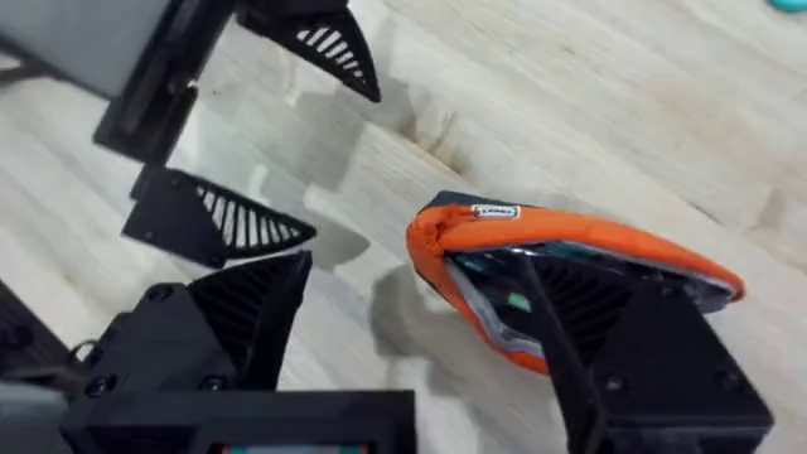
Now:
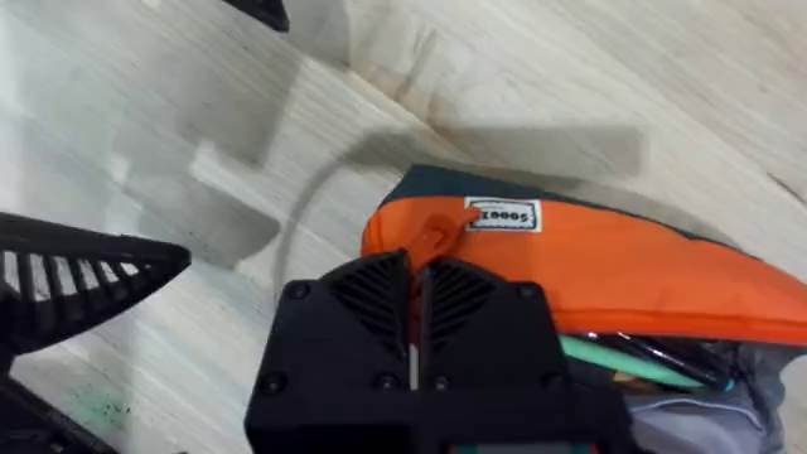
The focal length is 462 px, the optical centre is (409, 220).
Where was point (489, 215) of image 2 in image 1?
[487, 210]
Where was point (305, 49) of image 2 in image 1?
[374, 122]
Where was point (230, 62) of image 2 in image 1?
[328, 131]
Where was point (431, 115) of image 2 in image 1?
[453, 162]
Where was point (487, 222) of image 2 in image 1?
[485, 214]
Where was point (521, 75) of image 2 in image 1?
[511, 137]
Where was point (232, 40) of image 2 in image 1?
[331, 119]
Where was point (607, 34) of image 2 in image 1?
[566, 112]
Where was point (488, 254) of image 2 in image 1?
[477, 225]
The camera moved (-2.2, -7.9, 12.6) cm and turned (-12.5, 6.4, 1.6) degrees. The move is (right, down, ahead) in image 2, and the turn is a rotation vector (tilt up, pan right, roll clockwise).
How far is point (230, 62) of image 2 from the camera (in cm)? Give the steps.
Match in image 1: (328, 131)
Lens distortion: small
Corrected for the turn = (328, 131) rotated by (12.5, -6.4, -1.6) degrees = (261, 19)
Disparity in y = 19 - 62 = -43 px
Pixels from centre = 19 - 220 = -201 px
Depth = (focal length · move down - pixels from centre · move ahead) / disparity = (462 · (-7.9) - (-201) · 12.6) / (-43) = (-3649.8 - (-2532.6)) / (-43) = -1117.2 / (-43) = 26.0 cm
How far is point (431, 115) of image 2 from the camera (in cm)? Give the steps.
Match in image 1: (453, 162)
Lens distortion: small
Corrected for the turn = (453, 162) rotated by (12.5, -6.4, -1.6) degrees = (399, 55)
Disparity in y = 55 - 115 = -60 px
Pixels from centre = 55 - 220 = -165 px
Depth = (focal length · move down - pixels from centre · move ahead) / disparity = (462 · (-7.9) - (-165) · 12.6) / (-60) = (-3649.8 - (-2079)) / (-60) = -1570.8 / (-60) = 26.2 cm
